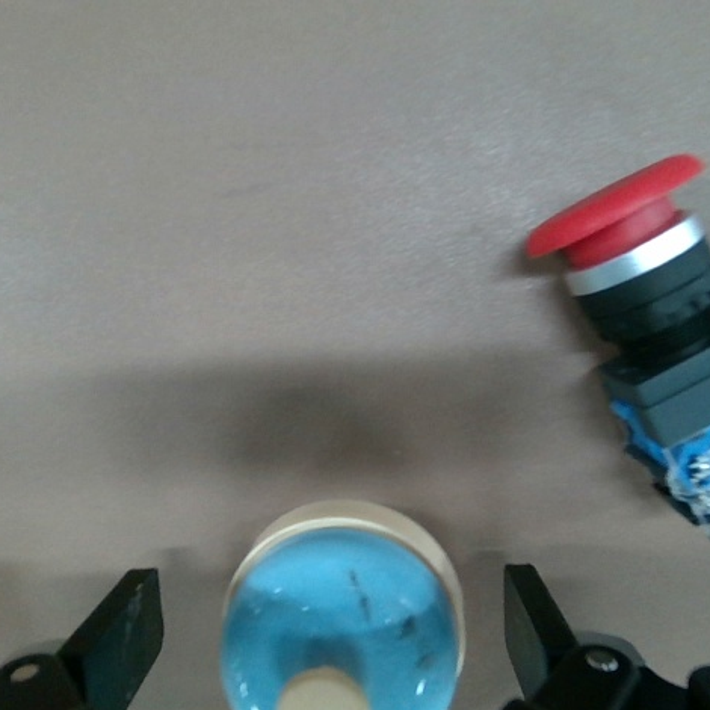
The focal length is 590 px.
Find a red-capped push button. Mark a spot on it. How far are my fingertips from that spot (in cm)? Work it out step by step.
Where the fingertips would meet: pixel (331, 577), depth: about 16.4 cm
Red-capped push button: pixel (630, 212), depth: about 11.4 cm
Ahead = object depth - fingertip depth = 11.4 - 16.4 = -5.0 cm
Right of the fingertips: about 6.2 cm
Down from the fingertips: about -9.0 cm
Straight-line distance = sqrt(ahead^2 + right^2 + down^2) = sqrt((-5.0)^2 + 6.2^2 + (-9.0)^2) = 12.0 cm
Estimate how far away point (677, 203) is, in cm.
14.3
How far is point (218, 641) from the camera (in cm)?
16.7
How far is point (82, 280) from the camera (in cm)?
15.9
